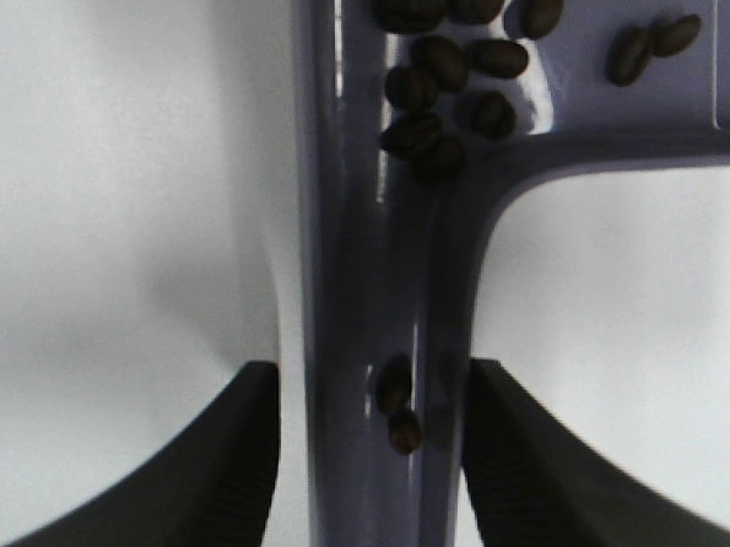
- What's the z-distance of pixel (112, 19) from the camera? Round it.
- 0.10 meters.
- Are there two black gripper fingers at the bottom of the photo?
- Yes, two black gripper fingers are visible at the bottom.
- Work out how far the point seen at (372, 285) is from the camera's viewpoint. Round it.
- 0.13 meters.
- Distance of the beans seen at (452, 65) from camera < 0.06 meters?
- No.
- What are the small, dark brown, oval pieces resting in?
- A dark grey tray with a narrow channel
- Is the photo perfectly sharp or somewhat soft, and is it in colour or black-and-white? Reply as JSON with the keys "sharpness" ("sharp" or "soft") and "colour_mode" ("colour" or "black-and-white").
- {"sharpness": "soft", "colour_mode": "colour"}
